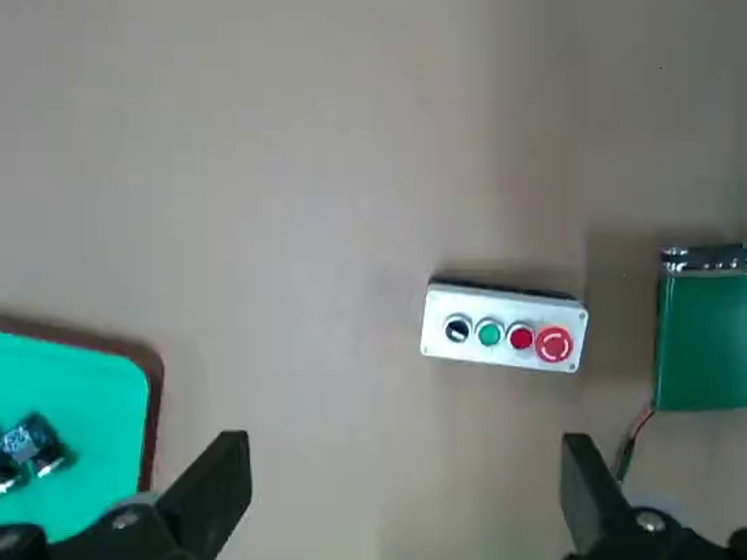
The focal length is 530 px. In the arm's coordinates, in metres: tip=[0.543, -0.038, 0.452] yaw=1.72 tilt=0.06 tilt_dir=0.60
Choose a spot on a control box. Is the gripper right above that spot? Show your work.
Control box: pixel (485, 324)
Where the gripper would land: (426, 241)
Gap right in the image ~ 0.061 m
Gap up in the image ~ -0.077 m
Image right, in the arm's axes = (cos(yaw), sin(yaw)) = (cos(1.72), sin(1.72)) = (-0.149, 0.989)
Image up, in the arm's axes = (-sin(yaw), cos(yaw)) = (-0.989, -0.149)
Move = gap right * image right + gap up * image up = 0.061 * (-0.149, 0.989) + (-0.077) * (-0.989, -0.149) = (0.067, 0.072) m
Target = tip + move = (0.543, -0.038) + (0.067, 0.072) = (0.610, 0.034) m
Length of the move = sqrt(0.067**2 + 0.072**2) = 0.098 m
Lined up (within 0.02 m)? 0.098 >= 0.02, so no
